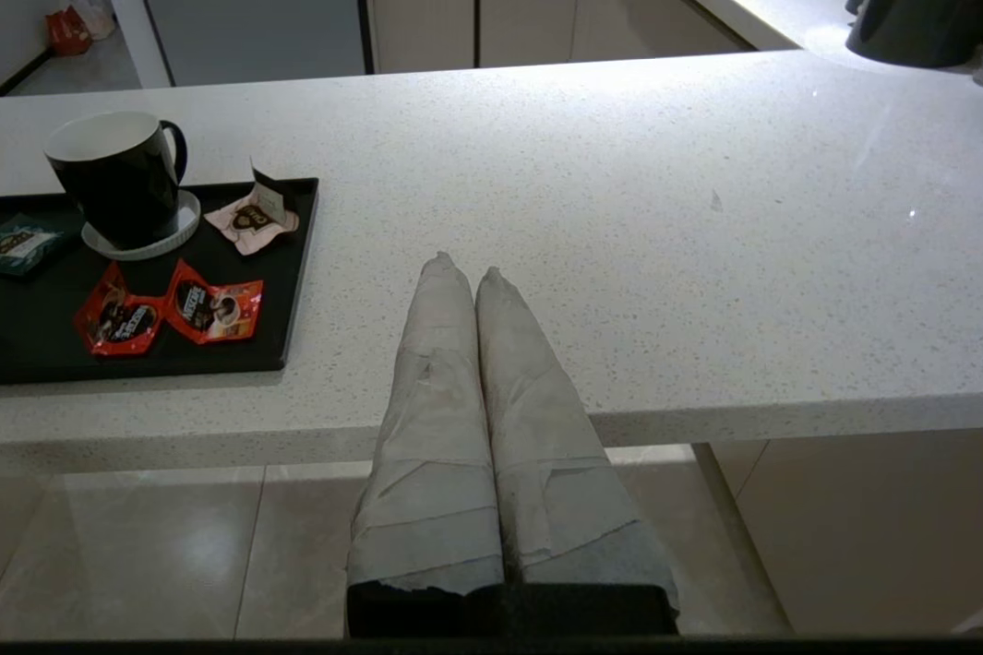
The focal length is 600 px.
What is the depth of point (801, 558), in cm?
97.8
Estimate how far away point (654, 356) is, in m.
0.389
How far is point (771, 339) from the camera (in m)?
0.397
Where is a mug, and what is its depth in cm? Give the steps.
Position in the image: (117, 172)
Endpoints: (99, 115), (161, 238)
Apparent size = √((161 - 99)² + (238 - 115)²) = 138 px
Actual size ≈ 10.3 cm
Distance = focal length · actual size / apparent size = 600 · 10.3 / 138 = 44.8 cm
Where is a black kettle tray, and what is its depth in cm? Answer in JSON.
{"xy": [10, 342], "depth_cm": 42.0}
